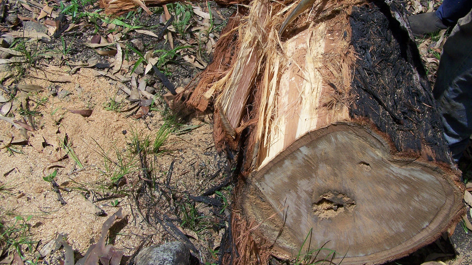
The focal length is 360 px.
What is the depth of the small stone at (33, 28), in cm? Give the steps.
Edges: (23, 25), (47, 29)
Real size ≈ 18.5 cm
Size in pixels = √((47 − 23)² + (29 − 25)²) = 24 px
Depth = focal length × real size / size in pixels = 360 × 18.5 / 24 = 277.5 cm
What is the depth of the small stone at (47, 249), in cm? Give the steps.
Edges: (39, 255), (55, 242)
Real size ≈ 10.7 cm
Size in pixels = √((55 − 39)² + (255 − 242)²) = 21 px
Depth = focal length × real size / size in pixels = 360 × 10.7 / 21 = 183.4 cm
